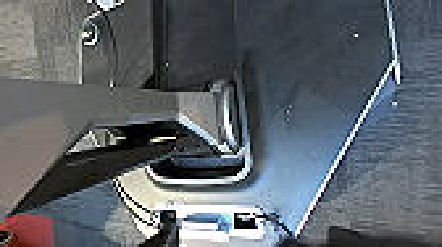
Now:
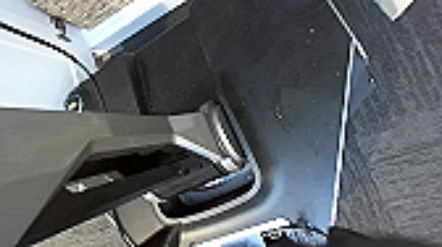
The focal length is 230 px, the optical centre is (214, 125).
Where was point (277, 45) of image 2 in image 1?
[313, 40]
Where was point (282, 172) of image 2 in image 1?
[272, 167]
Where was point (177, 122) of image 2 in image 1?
[185, 99]
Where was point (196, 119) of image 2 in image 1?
[204, 99]
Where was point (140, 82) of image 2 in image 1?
[161, 31]
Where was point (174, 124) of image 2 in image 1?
[182, 102]
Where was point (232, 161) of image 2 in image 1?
[228, 145]
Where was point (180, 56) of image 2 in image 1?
[209, 15]
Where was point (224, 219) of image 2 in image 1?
[206, 191]
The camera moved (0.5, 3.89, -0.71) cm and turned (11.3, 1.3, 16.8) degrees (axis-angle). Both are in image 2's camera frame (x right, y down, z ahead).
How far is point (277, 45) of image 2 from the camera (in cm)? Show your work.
In image 1: (313, 40)
Lens distortion: small
Without the rotation = (313, 40) rotated by (-11.3, -1.3, -16.8) degrees = (281, 66)
Shift in y = 66 - 45 = 21 px
Pixels from centre = 66 - 125 = -59 px
Depth = (focal length · move down - pixels from centre · move ahead) / shift = (230 · 3.89 - (-59) · (-0.71)) / 21 = (894.7 - 41.89) / 21 = 852.81 / 21 = 40.6 cm
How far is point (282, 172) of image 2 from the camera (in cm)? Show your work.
In image 1: (272, 167)
Lens distortion: small
Without the rotation = (272, 167) rotated by (-11.3, -1.3, -16.8) degrees = (286, 196)
Shift in y = 196 - 172 = 24 px
Pixels from centre = 196 - 125 = 71 px
Depth = (focal length · move down - pixels from centre · move ahead) / shift = (230 · 3.89 - 71 · (-0.71)) / 24 = (894.7 - (-50.41)) / 24 = 945.11 / 24 = 39.4 cm
